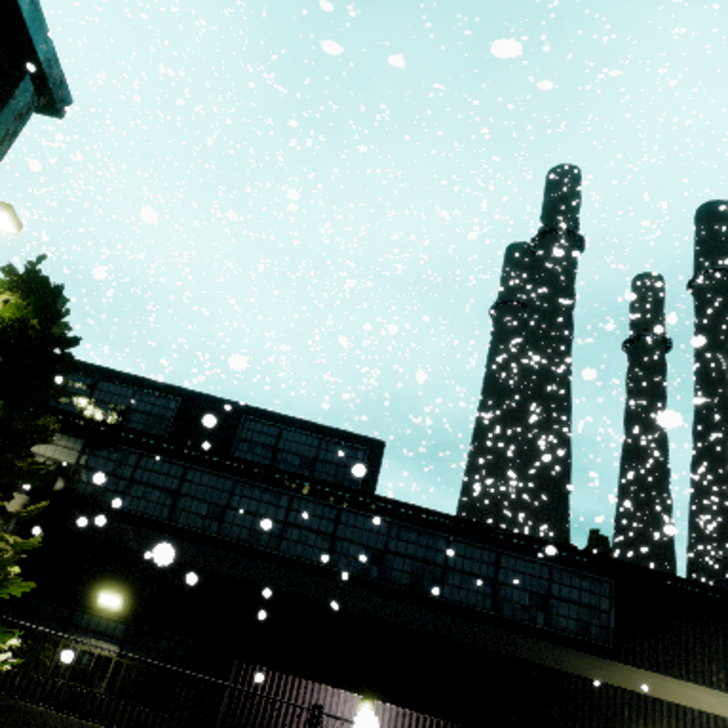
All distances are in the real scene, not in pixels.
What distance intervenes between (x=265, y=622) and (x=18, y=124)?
45.2 ft

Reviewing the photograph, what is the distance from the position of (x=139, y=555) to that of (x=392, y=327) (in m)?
8.07

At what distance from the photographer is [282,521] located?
46.8ft

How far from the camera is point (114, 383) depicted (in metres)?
18.4

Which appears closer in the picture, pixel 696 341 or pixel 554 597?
pixel 696 341

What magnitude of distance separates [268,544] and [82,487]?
470cm

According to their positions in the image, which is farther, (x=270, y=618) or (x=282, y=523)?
(x=282, y=523)

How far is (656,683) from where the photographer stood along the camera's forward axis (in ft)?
45.2

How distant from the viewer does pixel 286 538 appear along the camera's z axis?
46.2 feet

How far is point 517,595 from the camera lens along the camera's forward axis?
14.3 metres

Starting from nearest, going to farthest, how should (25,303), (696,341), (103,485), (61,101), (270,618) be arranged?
(696,341), (25,303), (270,618), (103,485), (61,101)

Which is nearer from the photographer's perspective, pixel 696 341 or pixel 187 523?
pixel 696 341

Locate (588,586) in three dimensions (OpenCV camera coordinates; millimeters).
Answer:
(5158, 5262, 14689)

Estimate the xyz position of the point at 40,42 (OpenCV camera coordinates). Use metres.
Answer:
(-7.96, -7.83, 14.44)

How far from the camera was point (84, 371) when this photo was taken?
18275 mm

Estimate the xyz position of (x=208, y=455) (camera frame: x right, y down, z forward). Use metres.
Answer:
(-3.86, 2.27, 14.46)

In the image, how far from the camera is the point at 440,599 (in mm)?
13867

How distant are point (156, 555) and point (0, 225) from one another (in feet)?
35.2

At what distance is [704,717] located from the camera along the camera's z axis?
13.6m

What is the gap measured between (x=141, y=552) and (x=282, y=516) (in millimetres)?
3341

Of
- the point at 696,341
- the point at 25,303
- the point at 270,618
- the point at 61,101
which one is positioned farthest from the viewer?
the point at 61,101

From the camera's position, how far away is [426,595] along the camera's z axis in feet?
45.5

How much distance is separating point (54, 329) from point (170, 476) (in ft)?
14.7
